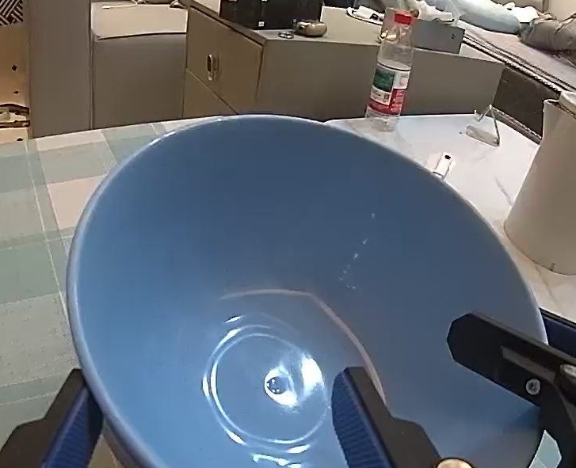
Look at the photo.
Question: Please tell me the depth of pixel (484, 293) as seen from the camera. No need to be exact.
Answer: 0.19 meters

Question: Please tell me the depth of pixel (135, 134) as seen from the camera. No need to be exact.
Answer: 0.52 meters

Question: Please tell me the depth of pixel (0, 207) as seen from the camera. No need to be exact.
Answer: 0.38 meters

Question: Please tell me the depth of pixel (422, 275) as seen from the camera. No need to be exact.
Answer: 0.20 meters

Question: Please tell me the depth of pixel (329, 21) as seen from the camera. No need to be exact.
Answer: 1.06 meters

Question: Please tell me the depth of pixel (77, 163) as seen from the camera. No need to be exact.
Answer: 0.46 meters

